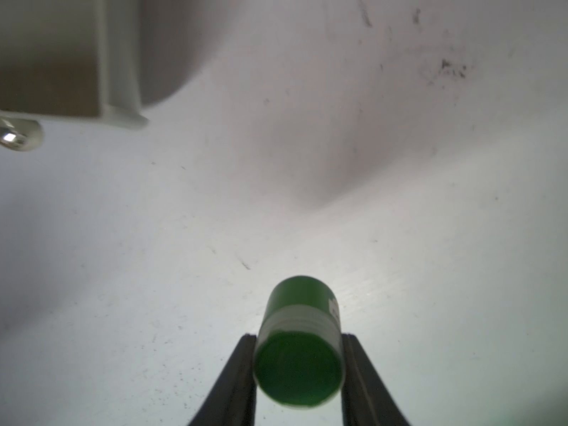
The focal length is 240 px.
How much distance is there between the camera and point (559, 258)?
0.15 meters

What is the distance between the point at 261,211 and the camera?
190 mm

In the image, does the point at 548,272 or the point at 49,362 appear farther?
the point at 49,362

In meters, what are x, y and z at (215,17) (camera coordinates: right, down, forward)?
(-0.048, -0.131, 0.173)

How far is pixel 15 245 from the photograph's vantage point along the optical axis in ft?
0.84

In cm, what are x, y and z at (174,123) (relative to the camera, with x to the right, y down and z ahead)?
(-8.6, -6.7, 19.4)

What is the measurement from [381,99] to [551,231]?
0.14m

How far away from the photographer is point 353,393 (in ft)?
0.25

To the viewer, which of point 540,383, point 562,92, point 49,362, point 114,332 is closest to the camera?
point 562,92

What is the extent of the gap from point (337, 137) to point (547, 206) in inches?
5.54

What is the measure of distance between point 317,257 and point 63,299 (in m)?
0.26

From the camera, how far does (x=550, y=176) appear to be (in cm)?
14.1

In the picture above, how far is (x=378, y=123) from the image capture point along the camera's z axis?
160mm

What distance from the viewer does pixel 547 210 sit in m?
0.14

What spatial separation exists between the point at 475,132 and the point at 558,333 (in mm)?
142

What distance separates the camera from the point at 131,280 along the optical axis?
0.759ft

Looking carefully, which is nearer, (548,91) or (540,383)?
(548,91)

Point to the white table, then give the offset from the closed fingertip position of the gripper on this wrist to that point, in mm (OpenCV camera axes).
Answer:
(433, 258), offset (101, -19, 70)
